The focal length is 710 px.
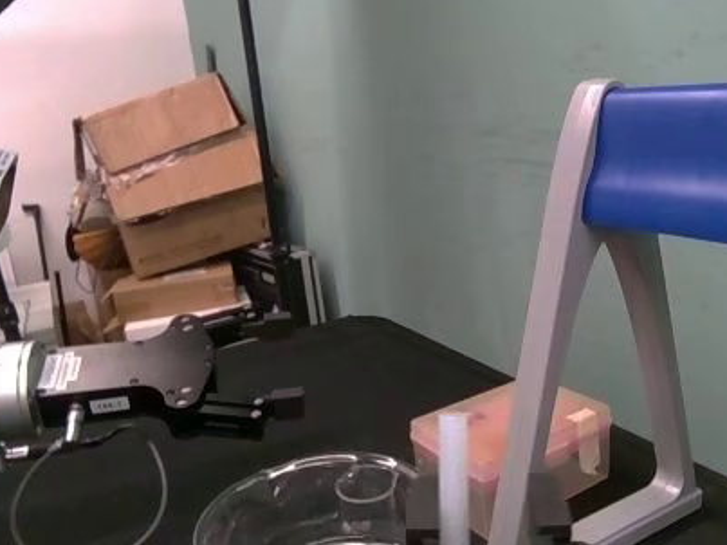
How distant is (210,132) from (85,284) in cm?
95.5

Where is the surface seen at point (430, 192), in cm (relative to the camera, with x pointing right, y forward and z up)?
(12.3, 128.0, 14.6)

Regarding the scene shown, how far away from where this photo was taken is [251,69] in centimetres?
121.1

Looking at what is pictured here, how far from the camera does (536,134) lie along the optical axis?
0.98m

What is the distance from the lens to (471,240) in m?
1.19

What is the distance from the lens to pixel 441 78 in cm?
116.5

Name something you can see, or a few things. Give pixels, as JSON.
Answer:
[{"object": "rod", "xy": [451, 533]}]

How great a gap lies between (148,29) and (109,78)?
21.9 cm

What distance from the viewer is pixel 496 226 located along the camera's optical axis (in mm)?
1114

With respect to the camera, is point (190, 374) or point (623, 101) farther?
point (190, 374)

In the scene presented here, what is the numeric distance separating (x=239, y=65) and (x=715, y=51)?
1690mm

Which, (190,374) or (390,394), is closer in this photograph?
(190,374)

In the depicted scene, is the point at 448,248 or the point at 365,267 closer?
the point at 448,248

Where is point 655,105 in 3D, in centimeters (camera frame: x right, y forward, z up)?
(13.6, 31.5, 7.8)

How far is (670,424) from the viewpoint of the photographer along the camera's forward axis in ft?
1.38

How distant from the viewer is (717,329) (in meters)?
0.77

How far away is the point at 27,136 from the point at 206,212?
0.98 metres

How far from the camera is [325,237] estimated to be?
179.4cm
